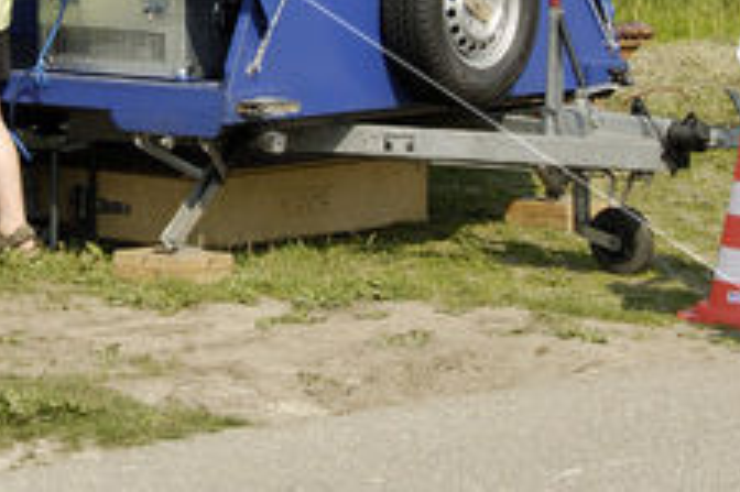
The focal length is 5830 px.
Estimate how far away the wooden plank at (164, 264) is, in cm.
1587.0
